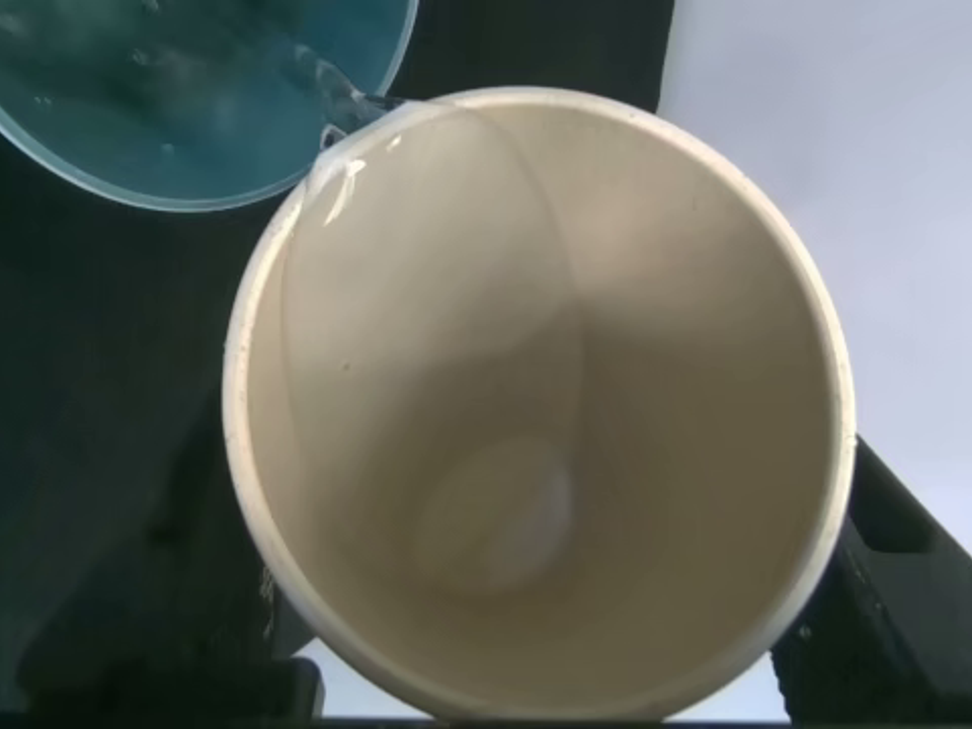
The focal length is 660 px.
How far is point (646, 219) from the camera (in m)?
0.097
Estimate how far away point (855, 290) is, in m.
0.404
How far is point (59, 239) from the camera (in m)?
0.193
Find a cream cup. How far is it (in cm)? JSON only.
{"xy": [539, 385], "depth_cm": 12.4}
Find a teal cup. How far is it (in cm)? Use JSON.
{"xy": [165, 92], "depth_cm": 14.7}
